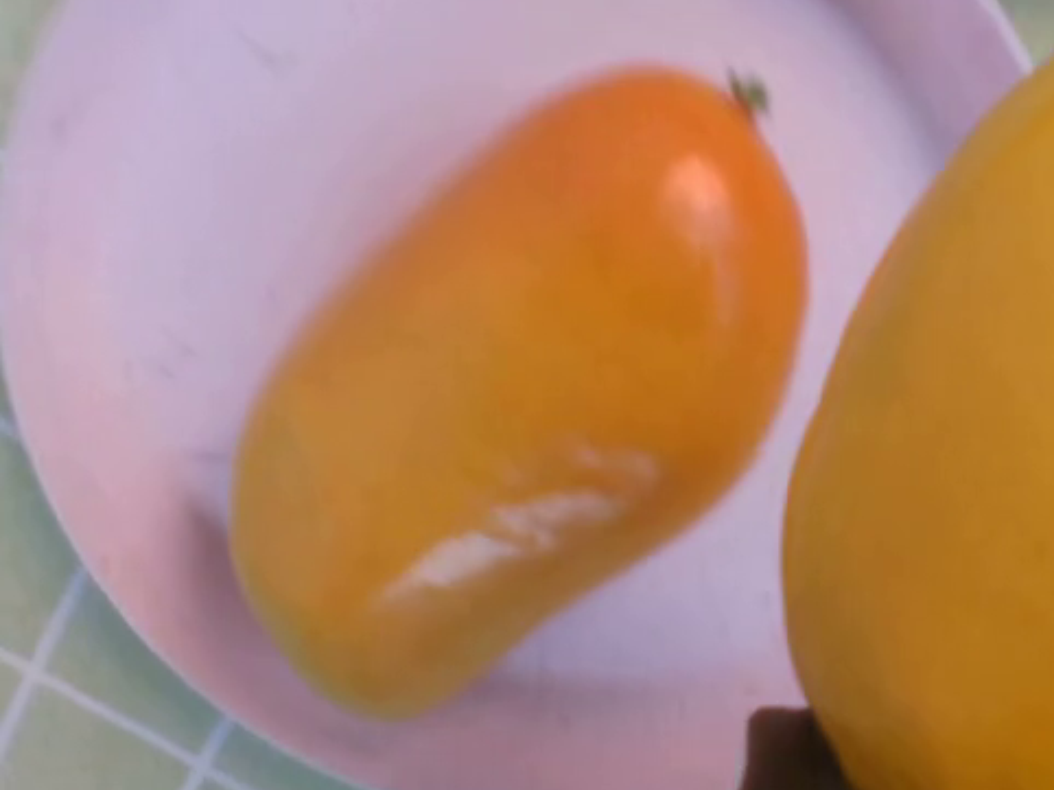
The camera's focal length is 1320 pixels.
Query: Taking the pink plate near column 215, row 149 as the reference point, is the mango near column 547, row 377 to the right or to the left in the picture?
(a) right
(b) left
Result: (a)
Query: Is the width of the mango too great for fingers that open to 100 millimeters?
(a) Yes
(b) No
Result: (b)
Query: Which direction in the image, down or up, should the mango be moved toward the pink plate near column 215, row 149?
(a) down
(b) up
Result: (b)
